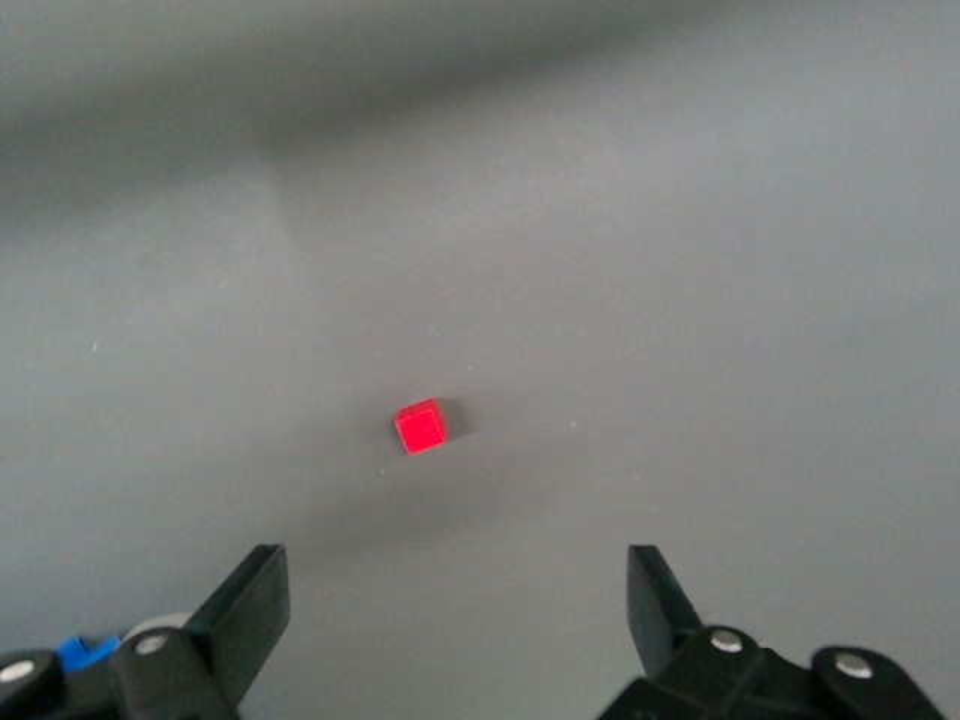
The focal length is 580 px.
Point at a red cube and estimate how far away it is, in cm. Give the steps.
Location: (422, 426)
Edge pixels: (413, 406), (430, 449)
Size in pixels = sqrt((430 - 413)**2 + (449 - 406)**2) = 46 px
Physical size ~ 4.3 cm
Distance from the camera = focal length * physical size / size in pixels = 580 * 4.3 / 46 = 54.2 cm
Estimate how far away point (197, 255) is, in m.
0.523
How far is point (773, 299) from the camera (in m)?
0.542
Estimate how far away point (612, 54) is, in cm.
49.7
